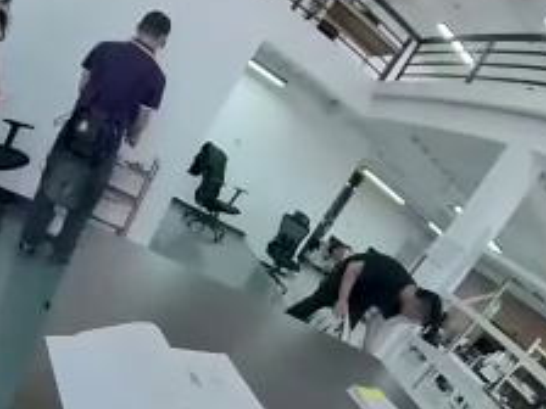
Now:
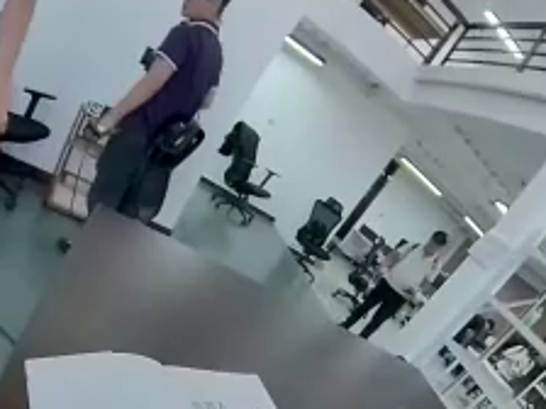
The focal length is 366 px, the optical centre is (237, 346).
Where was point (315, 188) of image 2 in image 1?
[282, 203]
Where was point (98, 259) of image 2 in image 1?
[91, 269]
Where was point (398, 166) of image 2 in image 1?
[362, 178]
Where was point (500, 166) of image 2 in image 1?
[457, 172]
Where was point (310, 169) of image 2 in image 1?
[277, 184]
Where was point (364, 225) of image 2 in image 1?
[332, 235]
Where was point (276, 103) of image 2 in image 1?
[241, 124]
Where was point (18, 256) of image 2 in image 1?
[3, 279]
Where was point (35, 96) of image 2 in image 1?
[14, 125]
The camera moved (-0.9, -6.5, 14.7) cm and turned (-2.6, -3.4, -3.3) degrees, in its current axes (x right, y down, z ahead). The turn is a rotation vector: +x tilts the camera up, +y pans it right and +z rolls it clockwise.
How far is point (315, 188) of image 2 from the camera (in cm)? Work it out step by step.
Match in image 1: (282, 203)
Lens distortion: too large to triangulate
Estimated depth ≈ 540.2 cm
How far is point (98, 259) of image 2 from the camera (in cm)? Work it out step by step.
Match in image 1: (91, 269)
Lens distortion: too large to triangulate
Estimated depth ≈ 61.8 cm
